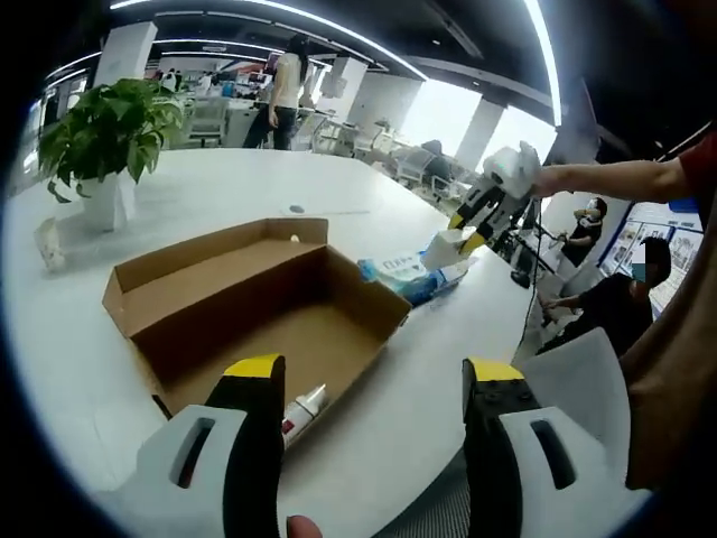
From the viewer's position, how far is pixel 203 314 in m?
0.198

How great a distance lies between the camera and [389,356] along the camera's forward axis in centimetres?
33.1

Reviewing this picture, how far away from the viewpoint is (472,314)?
49.3 centimetres

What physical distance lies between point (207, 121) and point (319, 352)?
3.188m

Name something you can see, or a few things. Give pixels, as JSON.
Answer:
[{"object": "potted plant", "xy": [102, 139]}]

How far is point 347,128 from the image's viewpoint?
358.9 cm

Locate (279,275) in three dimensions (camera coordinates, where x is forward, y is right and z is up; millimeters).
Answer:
(285, -113, -18)

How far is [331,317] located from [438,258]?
186mm

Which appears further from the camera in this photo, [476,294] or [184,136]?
[184,136]

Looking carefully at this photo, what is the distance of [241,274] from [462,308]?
444 mm

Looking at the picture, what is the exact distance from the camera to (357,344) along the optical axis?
32.5 centimetres

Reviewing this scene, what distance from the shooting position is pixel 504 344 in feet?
1.450

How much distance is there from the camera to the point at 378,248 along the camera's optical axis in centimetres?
57.2

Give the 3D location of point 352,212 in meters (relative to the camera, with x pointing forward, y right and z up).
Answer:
(0.685, -0.049, 0.141)

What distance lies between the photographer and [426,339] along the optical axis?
0.386 m

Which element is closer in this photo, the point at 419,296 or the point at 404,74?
the point at 419,296

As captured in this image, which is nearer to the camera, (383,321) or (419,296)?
(383,321)

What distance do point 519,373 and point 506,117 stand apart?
583.0 cm
